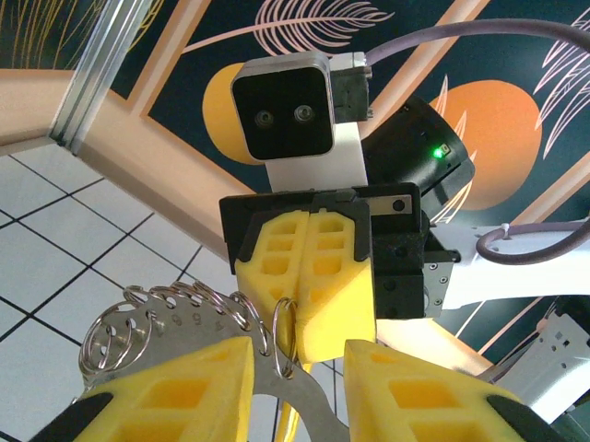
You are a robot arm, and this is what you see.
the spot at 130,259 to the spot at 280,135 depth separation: 34.5 cm
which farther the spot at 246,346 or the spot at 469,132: The spot at 469,132
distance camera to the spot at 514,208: 67.5 cm
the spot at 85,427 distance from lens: 5.5 cm
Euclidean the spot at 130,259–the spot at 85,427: 50.0 cm
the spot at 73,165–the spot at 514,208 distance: 78.0 cm
